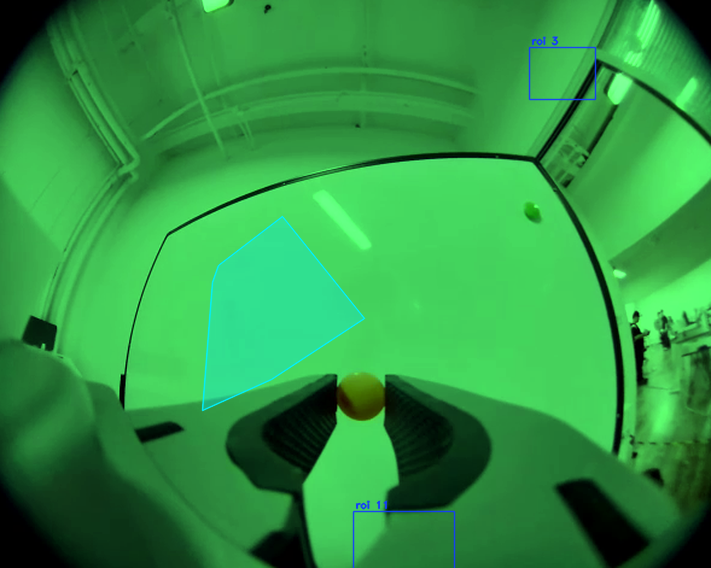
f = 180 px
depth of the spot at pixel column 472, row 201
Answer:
Roughly 23.7 cm.
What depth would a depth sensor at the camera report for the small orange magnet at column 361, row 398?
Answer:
It's 10.2 cm away.
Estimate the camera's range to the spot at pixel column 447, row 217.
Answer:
Roughly 23.8 cm.
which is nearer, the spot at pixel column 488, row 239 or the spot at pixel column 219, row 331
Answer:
Should be the spot at pixel column 488, row 239.
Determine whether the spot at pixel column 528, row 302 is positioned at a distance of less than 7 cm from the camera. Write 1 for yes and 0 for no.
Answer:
0
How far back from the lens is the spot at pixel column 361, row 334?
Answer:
I'd say 20.9 cm.
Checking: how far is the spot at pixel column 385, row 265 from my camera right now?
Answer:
Estimated at 23.5 cm.
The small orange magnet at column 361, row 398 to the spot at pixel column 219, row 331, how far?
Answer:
Just about 28.9 cm.
